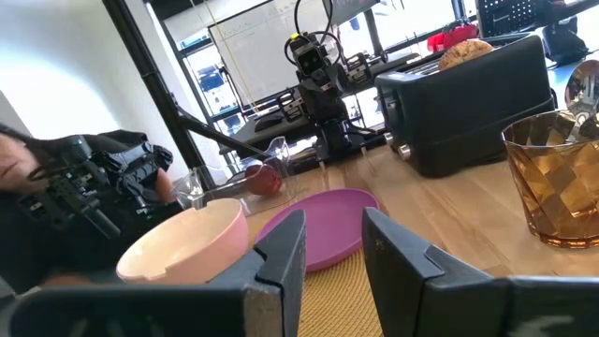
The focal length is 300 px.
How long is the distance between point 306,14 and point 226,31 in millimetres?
892

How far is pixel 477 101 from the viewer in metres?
0.463

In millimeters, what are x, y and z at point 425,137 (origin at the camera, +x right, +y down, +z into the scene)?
(193, -52, 488)

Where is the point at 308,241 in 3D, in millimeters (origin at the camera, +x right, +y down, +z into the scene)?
(5, 108, 458)

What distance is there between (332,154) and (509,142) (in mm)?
496

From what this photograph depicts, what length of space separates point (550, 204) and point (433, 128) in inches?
8.65

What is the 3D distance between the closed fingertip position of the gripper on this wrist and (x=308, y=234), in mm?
376

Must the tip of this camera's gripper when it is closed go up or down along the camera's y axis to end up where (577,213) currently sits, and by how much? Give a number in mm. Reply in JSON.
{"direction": "down", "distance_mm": 23}

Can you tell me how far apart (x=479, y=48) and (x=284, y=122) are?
30.20 inches

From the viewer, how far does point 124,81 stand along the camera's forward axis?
3325mm

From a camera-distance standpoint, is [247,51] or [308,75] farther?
[247,51]

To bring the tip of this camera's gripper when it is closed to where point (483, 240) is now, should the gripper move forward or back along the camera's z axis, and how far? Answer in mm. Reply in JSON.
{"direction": "forward", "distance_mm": 236}

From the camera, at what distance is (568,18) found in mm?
2121

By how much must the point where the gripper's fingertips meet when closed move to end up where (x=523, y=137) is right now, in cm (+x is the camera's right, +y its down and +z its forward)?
(22.4, -5.3, 21.4)

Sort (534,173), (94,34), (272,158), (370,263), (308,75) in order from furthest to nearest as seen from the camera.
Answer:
(94,34), (272,158), (308,75), (534,173), (370,263)

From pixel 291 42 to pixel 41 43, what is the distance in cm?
318.8

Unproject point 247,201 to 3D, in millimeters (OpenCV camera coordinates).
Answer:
(-138, 77, 726)

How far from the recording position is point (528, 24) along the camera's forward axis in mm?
2121

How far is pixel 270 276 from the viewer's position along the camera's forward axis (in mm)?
60

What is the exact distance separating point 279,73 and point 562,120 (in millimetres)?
3272

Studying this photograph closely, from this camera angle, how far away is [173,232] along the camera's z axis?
1.661 feet

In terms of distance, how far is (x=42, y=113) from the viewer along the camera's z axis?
2.493 metres

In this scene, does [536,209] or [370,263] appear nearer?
[370,263]

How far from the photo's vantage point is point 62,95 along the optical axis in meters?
2.695

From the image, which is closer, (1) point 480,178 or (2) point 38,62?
(1) point 480,178

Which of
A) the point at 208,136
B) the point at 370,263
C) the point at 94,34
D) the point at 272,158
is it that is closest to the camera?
the point at 370,263

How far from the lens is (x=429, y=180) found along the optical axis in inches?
20.19
